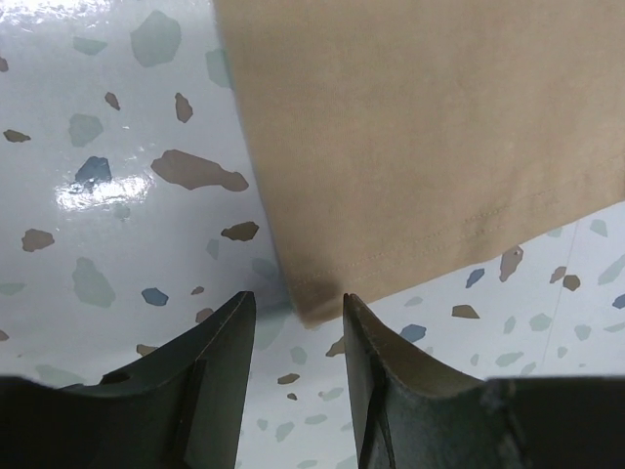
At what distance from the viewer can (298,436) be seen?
199mm

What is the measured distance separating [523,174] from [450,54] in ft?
0.20

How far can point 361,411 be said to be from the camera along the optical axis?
3.58 inches

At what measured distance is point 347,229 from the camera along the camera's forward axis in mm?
151

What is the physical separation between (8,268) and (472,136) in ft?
0.56

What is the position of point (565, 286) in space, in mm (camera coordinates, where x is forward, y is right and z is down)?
(197, 129, 26)

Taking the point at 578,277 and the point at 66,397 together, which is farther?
the point at 578,277

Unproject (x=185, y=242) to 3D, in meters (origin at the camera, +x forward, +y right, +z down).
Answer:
(0.138, -0.048, 0.002)

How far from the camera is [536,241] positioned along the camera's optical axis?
0.18m

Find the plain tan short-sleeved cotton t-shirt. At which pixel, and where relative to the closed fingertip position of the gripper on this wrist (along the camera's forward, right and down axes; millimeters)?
(420, 127), offset (-9, 46, -65)

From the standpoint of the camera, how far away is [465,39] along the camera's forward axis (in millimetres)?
129

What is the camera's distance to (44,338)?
141 mm

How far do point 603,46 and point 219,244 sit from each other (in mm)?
163

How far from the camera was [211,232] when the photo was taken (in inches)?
5.45

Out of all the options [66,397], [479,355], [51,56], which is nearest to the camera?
[66,397]

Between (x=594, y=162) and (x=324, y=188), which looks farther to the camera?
(x=594, y=162)

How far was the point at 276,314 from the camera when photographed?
16.1 cm

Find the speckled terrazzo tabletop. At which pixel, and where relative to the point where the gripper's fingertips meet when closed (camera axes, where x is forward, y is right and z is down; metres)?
[107, 195], offset (-0.024, -0.061, -0.038)

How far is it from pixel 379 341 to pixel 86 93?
0.11 m
